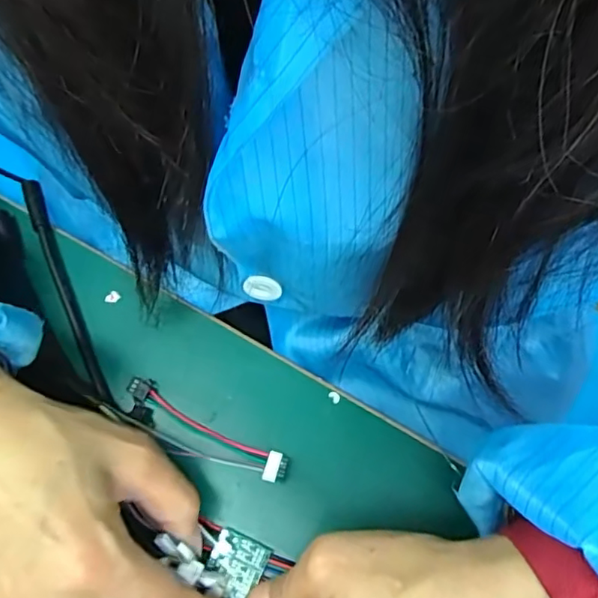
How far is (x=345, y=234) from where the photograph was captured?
208 millimetres

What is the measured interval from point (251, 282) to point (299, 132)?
11.8cm

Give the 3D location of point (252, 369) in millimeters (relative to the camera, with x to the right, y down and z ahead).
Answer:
(-25, 37, 302)

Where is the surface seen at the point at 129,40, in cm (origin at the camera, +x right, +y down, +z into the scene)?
(-4.6, -6.9, 15.2)

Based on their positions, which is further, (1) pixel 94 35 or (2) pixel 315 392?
(2) pixel 315 392

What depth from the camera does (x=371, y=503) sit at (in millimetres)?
270

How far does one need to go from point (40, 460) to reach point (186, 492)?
0.216 ft

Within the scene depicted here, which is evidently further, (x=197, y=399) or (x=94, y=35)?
(x=197, y=399)

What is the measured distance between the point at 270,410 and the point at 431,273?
123mm

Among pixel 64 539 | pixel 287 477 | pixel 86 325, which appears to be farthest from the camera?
pixel 86 325

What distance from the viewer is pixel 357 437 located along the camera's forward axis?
285mm

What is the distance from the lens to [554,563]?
185mm

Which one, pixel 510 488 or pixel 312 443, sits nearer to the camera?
pixel 510 488

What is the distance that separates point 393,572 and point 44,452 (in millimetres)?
135

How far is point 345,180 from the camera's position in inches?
7.55

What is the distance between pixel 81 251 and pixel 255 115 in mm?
212

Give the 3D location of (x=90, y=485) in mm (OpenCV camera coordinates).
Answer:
(-78, 69, 211)

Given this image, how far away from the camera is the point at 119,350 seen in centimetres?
30.4

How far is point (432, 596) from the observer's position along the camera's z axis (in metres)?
0.19

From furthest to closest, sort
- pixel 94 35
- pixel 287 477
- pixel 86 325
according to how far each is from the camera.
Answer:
pixel 86 325
pixel 287 477
pixel 94 35

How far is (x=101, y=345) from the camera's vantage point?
1.003ft

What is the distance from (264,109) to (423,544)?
0.16 metres

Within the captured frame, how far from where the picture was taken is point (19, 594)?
194 millimetres
